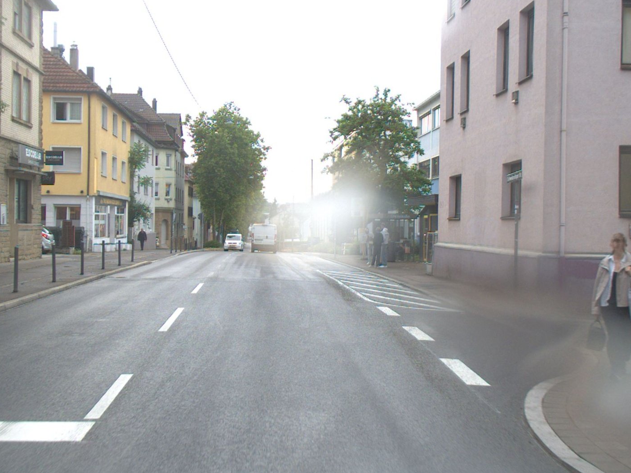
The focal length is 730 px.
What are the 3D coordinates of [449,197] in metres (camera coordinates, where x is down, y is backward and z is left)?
(-1.25, -24.41, -4.45)

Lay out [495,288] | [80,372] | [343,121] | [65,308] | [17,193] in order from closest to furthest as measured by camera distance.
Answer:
[80,372], [65,308], [495,288], [17,193], [343,121]

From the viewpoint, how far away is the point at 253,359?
8.43 metres

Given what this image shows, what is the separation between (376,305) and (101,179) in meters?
31.7

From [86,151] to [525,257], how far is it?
31.0 meters

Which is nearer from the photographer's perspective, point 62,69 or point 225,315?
point 225,315

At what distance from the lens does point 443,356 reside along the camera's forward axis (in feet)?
31.0

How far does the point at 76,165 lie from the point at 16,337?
3445cm

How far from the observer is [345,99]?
45.8m

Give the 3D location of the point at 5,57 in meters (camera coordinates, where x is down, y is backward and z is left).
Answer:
(-6.38, -26.50, 11.59)

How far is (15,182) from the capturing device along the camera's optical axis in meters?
28.4

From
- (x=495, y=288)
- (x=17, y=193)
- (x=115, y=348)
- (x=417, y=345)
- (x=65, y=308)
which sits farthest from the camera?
(x=17, y=193)

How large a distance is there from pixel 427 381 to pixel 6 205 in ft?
76.2

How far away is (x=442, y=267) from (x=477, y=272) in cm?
387

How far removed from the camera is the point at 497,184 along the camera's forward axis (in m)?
19.9

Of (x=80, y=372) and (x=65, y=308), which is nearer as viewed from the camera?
(x=80, y=372)

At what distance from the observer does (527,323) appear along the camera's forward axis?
45.0 feet

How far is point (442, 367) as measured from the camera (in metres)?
8.52

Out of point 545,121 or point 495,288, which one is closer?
point 545,121

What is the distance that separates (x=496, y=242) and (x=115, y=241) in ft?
114

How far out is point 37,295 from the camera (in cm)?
1482

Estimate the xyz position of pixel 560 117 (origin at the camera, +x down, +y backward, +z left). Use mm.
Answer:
(-2545, -16614, -5498)

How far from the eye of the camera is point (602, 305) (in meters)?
8.50
